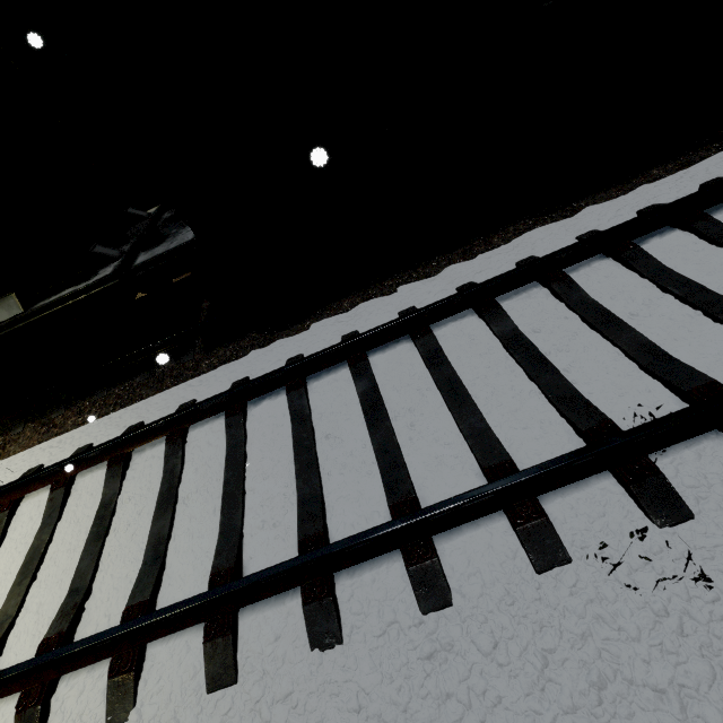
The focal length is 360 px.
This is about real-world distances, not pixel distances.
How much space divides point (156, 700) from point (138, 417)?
335 cm

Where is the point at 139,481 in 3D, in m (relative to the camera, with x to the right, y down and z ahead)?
(-2.46, 1.33, 4.00)

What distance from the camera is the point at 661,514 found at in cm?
220

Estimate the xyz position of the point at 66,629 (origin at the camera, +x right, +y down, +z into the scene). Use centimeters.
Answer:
(-241, 219, 295)

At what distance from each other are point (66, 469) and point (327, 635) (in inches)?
140

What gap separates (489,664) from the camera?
6.78 ft

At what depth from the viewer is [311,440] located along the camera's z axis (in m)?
3.53

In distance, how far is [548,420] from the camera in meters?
2.88

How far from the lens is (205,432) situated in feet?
13.6

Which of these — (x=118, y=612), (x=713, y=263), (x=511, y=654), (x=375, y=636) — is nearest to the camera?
(x=511, y=654)

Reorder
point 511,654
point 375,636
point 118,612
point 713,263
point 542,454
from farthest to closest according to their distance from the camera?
point 713,263
point 118,612
point 542,454
point 375,636
point 511,654

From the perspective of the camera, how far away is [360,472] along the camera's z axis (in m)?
3.15

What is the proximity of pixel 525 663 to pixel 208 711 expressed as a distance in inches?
79.2

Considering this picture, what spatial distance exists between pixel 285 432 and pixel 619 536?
9.43ft

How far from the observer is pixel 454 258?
16.8ft

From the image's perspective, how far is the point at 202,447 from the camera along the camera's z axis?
4.02 meters

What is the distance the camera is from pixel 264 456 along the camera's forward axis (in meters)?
3.63

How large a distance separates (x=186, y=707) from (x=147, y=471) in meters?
2.34

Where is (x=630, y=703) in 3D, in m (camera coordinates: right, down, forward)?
(1.36, 1.73, 1.83)

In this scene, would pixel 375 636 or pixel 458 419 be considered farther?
pixel 458 419

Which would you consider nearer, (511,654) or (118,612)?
(511,654)

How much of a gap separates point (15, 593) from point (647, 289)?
6731 mm

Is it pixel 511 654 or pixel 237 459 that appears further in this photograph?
pixel 237 459
